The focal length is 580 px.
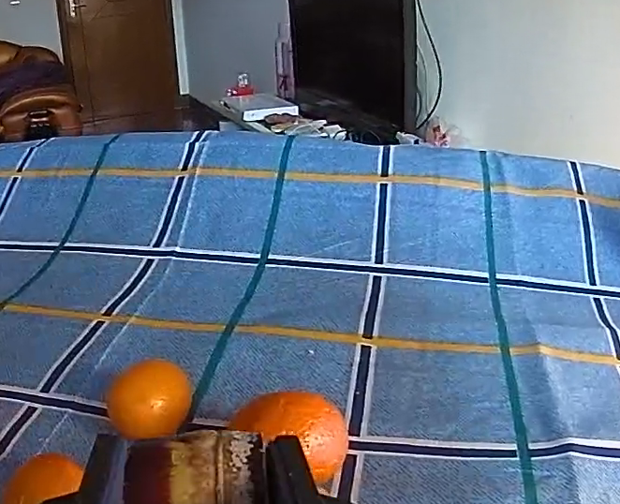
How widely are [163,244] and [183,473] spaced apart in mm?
309

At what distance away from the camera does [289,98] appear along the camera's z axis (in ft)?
7.927

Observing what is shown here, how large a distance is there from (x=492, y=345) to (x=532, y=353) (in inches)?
0.94

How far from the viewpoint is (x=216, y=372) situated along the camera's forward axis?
286 millimetres

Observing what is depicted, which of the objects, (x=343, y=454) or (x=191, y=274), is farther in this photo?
(x=191, y=274)

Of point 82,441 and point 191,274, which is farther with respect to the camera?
point 191,274

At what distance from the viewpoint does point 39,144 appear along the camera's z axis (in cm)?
48.4

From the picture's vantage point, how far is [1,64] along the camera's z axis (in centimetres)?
326.4

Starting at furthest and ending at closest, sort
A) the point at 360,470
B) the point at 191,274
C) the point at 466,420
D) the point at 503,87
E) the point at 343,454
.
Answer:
the point at 503,87 > the point at 191,274 > the point at 466,420 > the point at 360,470 > the point at 343,454

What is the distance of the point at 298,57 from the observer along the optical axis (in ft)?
7.069

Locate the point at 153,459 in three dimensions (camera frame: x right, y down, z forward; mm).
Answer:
(-31, 42, 107)

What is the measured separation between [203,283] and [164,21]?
4.346 metres

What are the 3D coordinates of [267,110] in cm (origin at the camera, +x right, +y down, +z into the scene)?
(-15.5, -56.0, 222.8)

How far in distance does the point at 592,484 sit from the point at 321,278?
0.701 ft

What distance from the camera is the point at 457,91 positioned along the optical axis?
164.4cm

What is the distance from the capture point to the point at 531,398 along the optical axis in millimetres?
267

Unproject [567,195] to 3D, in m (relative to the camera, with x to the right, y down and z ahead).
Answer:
(0.197, -0.045, 0.406)

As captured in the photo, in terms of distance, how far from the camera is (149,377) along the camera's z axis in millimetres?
237

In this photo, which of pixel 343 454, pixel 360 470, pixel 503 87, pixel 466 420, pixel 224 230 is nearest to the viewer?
pixel 343 454

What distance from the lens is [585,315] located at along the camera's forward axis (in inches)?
13.55

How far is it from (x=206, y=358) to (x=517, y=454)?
0.540 ft

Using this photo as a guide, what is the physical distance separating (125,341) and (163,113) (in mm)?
4350

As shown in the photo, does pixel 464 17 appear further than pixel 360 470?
Yes
